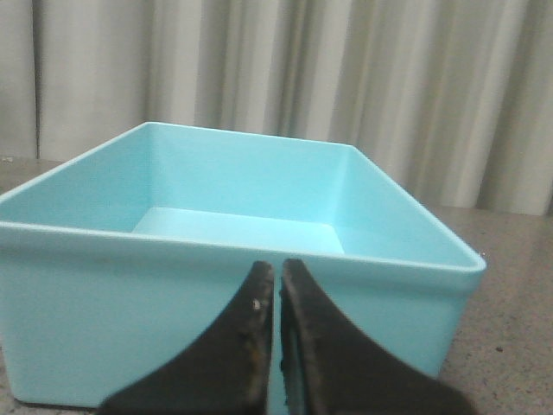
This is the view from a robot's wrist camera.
Sideways adjustment for the blue box at pixel (131, 242)? -> Close to 2.5 inches left.
After a 2 inches push forward along its pointing axis, is the end effector still shy of the blue box at pixel (131, 242)? -> yes
